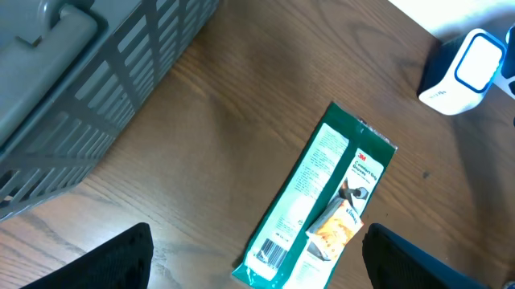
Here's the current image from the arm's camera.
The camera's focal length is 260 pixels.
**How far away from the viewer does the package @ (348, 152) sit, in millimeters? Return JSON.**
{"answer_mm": 415}

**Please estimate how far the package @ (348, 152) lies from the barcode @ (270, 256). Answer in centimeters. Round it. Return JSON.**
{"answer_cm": 20}

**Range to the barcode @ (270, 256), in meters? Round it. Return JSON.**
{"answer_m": 0.36}

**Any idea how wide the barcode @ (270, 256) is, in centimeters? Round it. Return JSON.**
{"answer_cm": 4}

